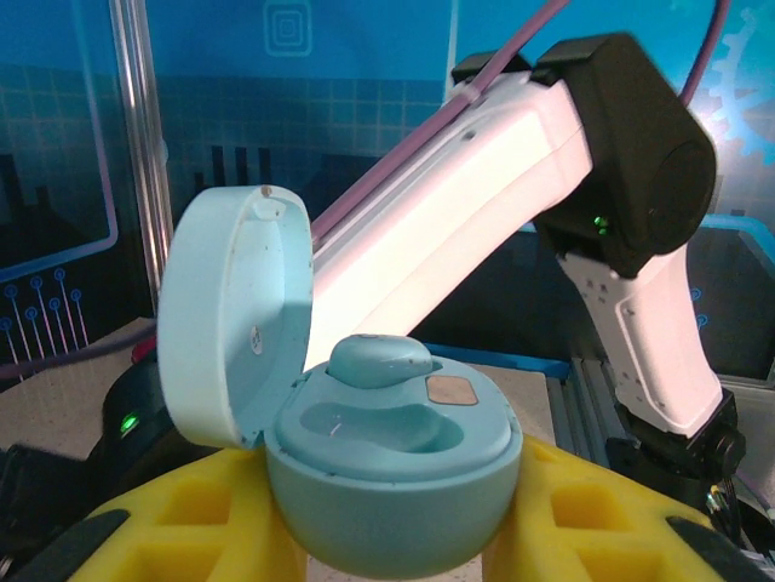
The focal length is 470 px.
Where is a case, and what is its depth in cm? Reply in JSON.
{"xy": [394, 486], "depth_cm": 6.0}
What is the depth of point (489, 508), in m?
0.066
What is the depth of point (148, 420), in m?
0.164
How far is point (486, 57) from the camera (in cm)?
23.5
